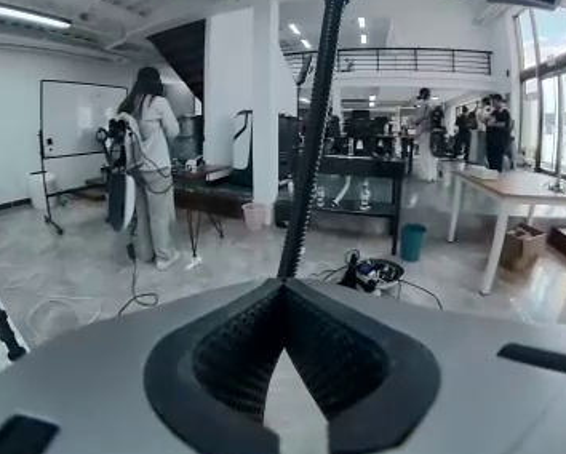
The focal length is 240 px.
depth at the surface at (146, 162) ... 153.0 centimeters
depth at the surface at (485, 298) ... 146.0 centimeters
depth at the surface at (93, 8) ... 173.7 centimeters
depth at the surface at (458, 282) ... 167.3 centimeters
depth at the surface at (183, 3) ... 213.3 centimeters
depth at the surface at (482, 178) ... 169.0 centimeters
